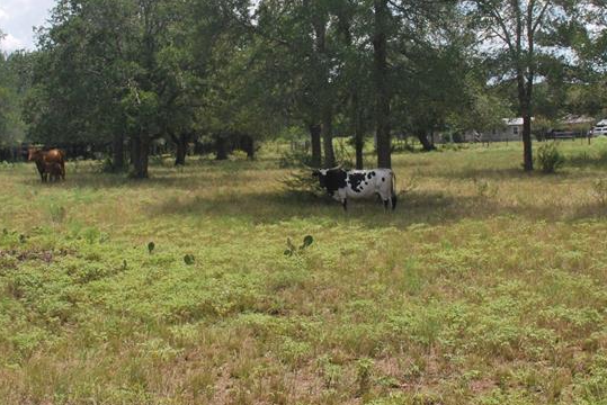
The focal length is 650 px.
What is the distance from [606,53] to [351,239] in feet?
36.4

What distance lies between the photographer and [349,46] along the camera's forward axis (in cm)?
1797

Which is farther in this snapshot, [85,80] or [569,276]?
[85,80]

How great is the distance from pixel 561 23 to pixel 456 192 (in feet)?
41.8

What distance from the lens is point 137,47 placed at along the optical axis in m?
31.6

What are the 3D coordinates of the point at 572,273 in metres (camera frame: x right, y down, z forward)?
(3.67, 0.95, 9.21)

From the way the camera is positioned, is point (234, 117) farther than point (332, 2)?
Yes

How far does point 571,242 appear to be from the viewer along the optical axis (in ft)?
38.0

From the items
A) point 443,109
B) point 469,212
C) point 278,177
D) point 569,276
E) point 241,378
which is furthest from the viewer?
point 278,177

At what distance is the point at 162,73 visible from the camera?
30.9 meters

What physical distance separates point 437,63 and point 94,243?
10973 mm

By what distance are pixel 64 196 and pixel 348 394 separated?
775 inches

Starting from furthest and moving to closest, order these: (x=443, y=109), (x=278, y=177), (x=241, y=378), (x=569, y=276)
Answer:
(x=278, y=177) → (x=443, y=109) → (x=569, y=276) → (x=241, y=378)

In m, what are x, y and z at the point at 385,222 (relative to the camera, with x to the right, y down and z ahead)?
(1.88, 0.42, 15.21)

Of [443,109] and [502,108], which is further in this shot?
[502,108]

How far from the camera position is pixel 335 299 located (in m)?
8.27

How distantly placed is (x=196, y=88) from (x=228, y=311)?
2467 cm

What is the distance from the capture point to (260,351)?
21.4 ft

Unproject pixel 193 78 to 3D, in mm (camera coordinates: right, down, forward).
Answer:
(-5309, -5987, 30802)

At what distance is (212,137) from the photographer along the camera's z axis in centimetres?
5443

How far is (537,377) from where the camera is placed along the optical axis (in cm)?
563

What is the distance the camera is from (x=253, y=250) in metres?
11.3

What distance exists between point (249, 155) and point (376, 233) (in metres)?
48.3
